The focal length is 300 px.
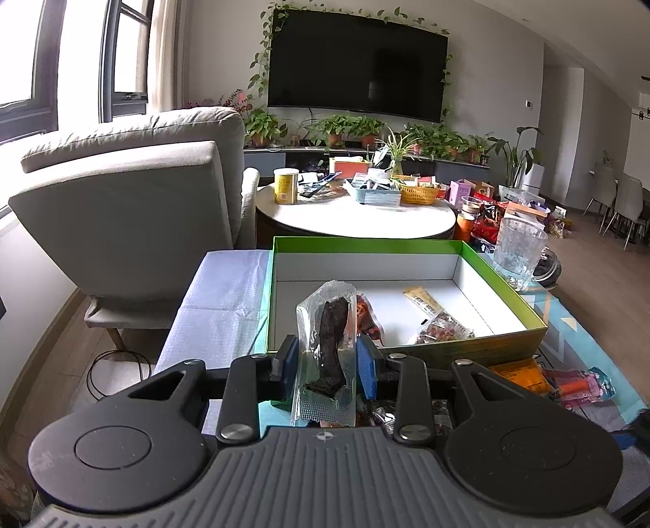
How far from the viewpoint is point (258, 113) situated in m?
2.186

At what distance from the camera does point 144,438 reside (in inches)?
1.98

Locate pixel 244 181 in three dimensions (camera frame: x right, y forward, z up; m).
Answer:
(-0.268, 0.973, 0.306)

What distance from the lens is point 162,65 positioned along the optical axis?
1612 mm

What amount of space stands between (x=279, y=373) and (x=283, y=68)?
104.99 inches

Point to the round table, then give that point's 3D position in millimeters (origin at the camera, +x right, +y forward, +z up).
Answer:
[358,215], at (108, 966, 182)

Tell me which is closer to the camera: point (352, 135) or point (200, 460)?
point (200, 460)

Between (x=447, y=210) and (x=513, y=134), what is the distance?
260.9cm

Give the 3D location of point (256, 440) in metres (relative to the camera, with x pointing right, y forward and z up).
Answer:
(-0.015, 0.059, -0.037)

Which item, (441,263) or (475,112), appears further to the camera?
(475,112)

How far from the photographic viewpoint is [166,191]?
20.20 inches

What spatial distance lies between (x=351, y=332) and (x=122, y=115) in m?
2.183

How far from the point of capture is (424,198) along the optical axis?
1.118m

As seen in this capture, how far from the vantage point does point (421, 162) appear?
8.258 feet

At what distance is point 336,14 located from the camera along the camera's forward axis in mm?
1877

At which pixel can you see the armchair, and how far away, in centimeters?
(130, 203), 51.5 centimeters

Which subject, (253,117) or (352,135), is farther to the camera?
(352,135)

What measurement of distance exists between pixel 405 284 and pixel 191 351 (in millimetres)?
302

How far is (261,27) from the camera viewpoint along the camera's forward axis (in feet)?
6.159
